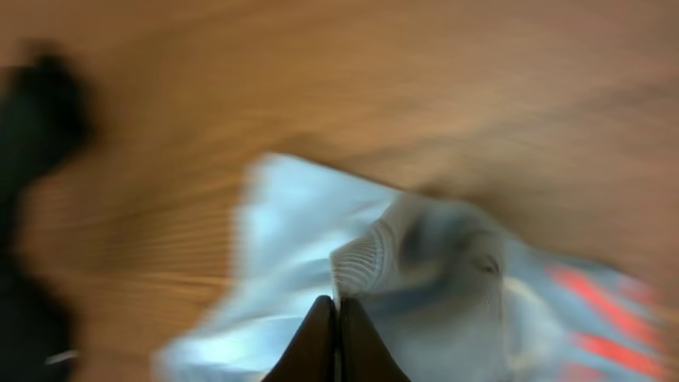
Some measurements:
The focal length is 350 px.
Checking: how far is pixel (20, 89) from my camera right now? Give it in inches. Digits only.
11.5
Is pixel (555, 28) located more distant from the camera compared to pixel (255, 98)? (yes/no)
no
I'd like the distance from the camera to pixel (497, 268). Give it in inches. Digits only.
7.5
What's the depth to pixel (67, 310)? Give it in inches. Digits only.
13.3
